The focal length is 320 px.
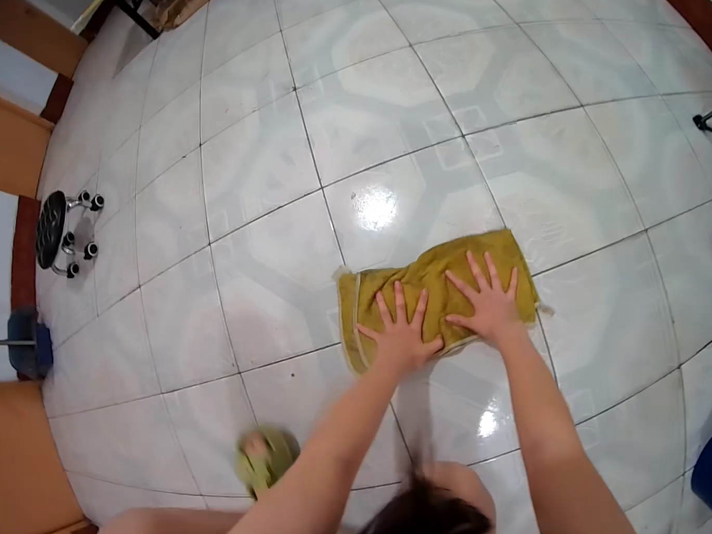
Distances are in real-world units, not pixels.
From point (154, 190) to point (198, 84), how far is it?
0.366m

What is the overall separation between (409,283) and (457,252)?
0.100 m

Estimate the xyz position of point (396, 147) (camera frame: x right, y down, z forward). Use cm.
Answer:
(7.6, -23.7, 60.5)

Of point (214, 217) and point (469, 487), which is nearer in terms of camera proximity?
point (469, 487)

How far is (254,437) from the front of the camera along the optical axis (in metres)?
0.531

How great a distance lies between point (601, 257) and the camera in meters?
0.477

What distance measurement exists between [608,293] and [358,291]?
1.561ft

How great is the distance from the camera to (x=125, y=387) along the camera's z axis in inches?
30.52

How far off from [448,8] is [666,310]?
888mm

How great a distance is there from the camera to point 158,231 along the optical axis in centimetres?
76.6

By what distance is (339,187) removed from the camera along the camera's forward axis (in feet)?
2.057

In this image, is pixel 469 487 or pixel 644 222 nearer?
pixel 469 487

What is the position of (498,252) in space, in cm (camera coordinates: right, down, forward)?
(24.4, -2.6, 51.8)

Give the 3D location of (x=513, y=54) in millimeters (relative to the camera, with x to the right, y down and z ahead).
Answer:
(356, -515, 575)

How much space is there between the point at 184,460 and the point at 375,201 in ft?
2.722

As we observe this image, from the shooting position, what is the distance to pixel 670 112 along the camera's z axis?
43.2 cm

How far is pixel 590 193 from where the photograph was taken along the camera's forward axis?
0.498 metres

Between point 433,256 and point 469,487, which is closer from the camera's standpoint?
point 469,487

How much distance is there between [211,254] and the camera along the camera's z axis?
2.291 feet

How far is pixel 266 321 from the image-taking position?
635 millimetres

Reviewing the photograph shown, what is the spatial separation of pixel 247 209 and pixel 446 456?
644mm
